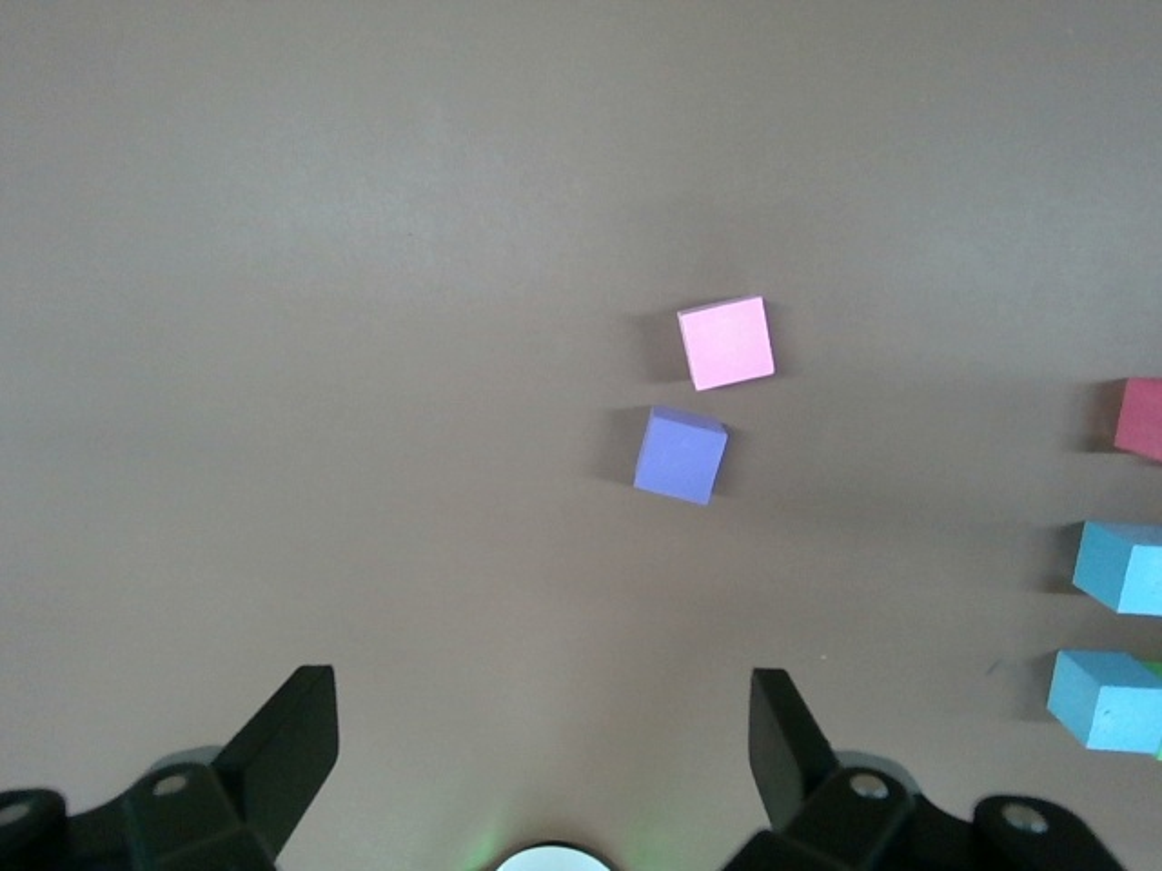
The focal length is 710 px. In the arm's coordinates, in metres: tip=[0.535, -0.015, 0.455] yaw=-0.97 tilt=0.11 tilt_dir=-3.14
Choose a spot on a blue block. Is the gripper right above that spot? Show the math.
Blue block: pixel (683, 443)
Spot straight below the gripper: (608, 418)
Gap right in the picture ≈ 0.061 m
Gap up in the picture ≈ -0.012 m
Picture right, in the arm's axes = (cos(yaw), sin(yaw)) = (cos(-0.97), sin(-0.97)) = (0.565, -0.825)
Picture up, in the arm's axes = (-sin(yaw), cos(yaw)) = (0.825, 0.565)
Move = gap right × picture right + gap up × picture up = 0.061 × (0.565, -0.825) + (-0.012) × (0.825, 0.565) = (0.025, -0.057) m
New position = tip + move = (0.535, -0.015) + (0.025, -0.057) = (0.560, -0.072) m
Distance to move = √(0.025² + (-0.057)²) = 0.062 m
Lined up (within 0.02 m)? 0.062 ≥ 0.02, so no
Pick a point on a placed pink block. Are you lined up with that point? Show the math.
Placed pink block: pixel (723, 334)
Spot straight below the gripper: (608, 418)
Gap right in the picture ≈ 0.090 m
Gap up in the picture ≈ 0.073 m
Picture right, in the arm's axes = (cos(yaw), sin(yaw)) = (cos(-0.97), sin(-0.97)) = (0.565, -0.825)
Picture up, in the arm's axes = (-sin(yaw), cos(yaw)) = (0.825, 0.565)
Move = gap right × picture right + gap up × picture up = 0.090 × (0.565, -0.825) + 0.073 × (0.825, 0.565) = (0.111, -0.033) m
New position = tip + move = (0.535, -0.015) + (0.111, -0.033) = (0.646, -0.048) m
Distance to move = √(0.111² + (-0.033)²) = 0.116 m
Lined up (within 0.02 m)? 0.116 ≥ 0.02, so no
